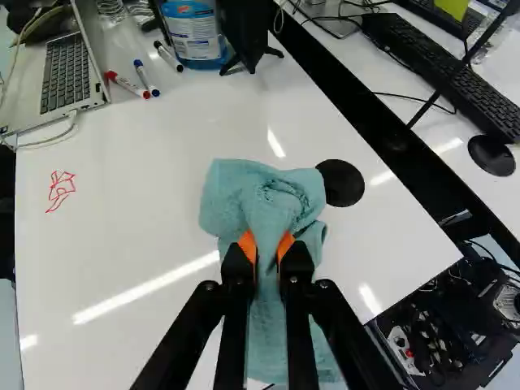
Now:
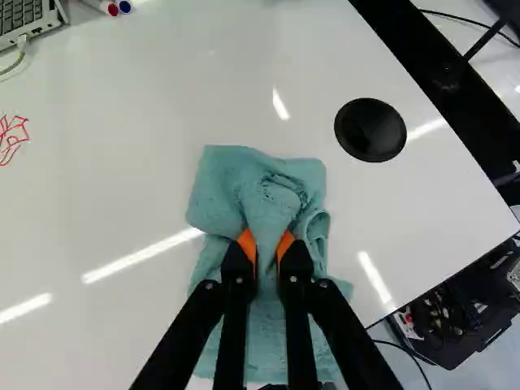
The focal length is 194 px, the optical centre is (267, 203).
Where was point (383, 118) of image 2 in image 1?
[346, 174]
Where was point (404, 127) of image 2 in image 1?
[362, 180]
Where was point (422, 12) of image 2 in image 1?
[375, 94]
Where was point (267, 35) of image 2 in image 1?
[260, 114]
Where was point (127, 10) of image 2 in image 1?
[157, 95]
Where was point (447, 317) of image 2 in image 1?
[445, 349]
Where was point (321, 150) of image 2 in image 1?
hidden
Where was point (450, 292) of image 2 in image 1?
[445, 323]
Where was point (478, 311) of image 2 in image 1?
[477, 343]
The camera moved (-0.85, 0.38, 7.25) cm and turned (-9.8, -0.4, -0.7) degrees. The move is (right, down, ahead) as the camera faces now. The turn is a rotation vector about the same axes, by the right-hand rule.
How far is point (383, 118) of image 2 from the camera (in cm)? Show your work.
In image 1: (346, 174)
Lens distortion: small
With the camera's turn undone = (346, 174) rotated by (9.8, 0.4, 0.7) degrees = (351, 140)
Parallax in x = 351 − 383 = -32 px
Pixels from centre = 351 − 267 = 84 px
Depth = (focal length × move right − pixels from centre × move ahead) / parallax = (194 × (-0.85) − 84 × 7.25) / (-32) = (-164.9 − 609) / (-32) = -773.9 / (-32) = 24.2 cm
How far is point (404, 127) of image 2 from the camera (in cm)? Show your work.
In image 1: (362, 180)
Lens distortion: small
With the camera's turn undone = (362, 180) rotated by (9.8, 0.4, 0.7) degrees = (368, 146)
Parallax in x = 368 − 404 = -36 px
Pixels from centre = 368 − 267 = 101 px
Depth = (focal length × move right − pixels from centre × move ahead) / parallax = (194 × (-0.85) − 101 × 7.25) / (-36) = (-164.9 − 732.25) / (-36) = -897.15 / (-36) = 24.9 cm
